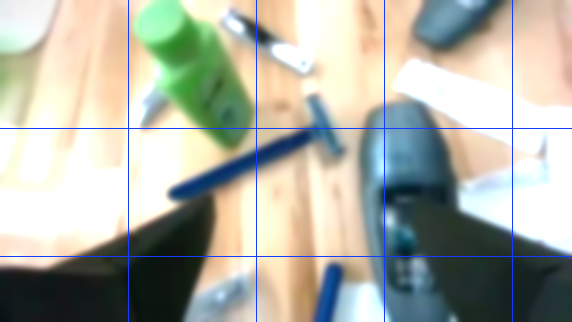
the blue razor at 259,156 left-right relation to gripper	left
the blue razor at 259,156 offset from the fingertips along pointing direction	8.0 centimeters
